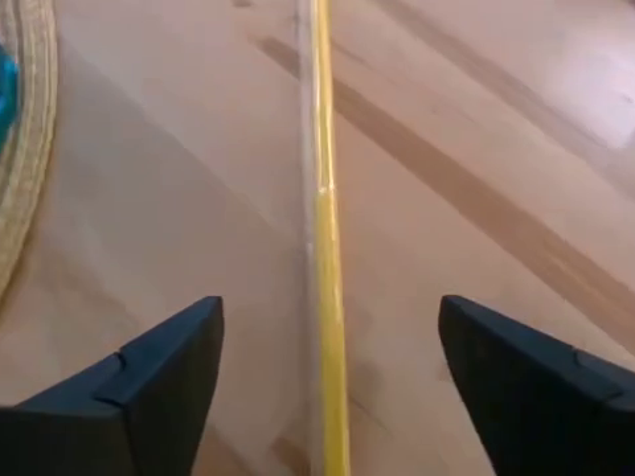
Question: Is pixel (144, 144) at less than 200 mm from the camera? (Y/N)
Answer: Y

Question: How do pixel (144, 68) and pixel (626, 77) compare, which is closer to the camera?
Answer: pixel (144, 68)

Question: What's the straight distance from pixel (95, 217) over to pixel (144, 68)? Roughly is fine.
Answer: 51 mm

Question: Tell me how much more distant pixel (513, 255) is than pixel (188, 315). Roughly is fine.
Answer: 40 mm

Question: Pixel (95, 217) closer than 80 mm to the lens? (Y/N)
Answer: N

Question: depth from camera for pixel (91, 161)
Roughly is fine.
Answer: 123 mm

